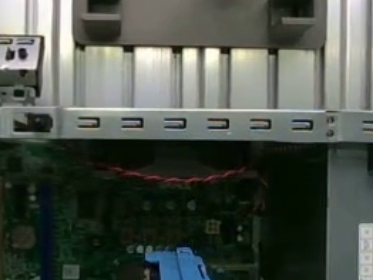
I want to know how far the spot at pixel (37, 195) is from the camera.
0.431 m
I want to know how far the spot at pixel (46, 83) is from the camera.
0.456 m
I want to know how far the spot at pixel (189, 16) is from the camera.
0.464 m
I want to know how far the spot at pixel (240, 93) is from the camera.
0.471 m
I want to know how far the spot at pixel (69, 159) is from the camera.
0.437 m
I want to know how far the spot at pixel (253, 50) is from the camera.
0.473 m
